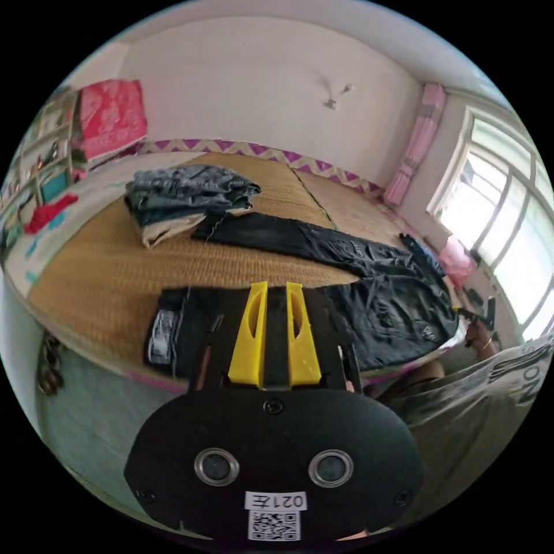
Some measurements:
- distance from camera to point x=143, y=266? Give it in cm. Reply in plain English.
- I'd estimate 33.4cm.
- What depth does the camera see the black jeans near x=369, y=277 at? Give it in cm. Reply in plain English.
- 54.5cm.
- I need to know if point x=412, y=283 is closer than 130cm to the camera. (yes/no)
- Yes.
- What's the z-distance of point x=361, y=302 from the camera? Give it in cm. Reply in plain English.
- Around 43.7cm.
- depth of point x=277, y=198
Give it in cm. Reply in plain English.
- About 82.5cm from the camera.
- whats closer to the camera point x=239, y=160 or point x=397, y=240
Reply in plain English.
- Point x=397, y=240 sits closer.
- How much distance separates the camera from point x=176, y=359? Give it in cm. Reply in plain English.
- About 20.8cm.
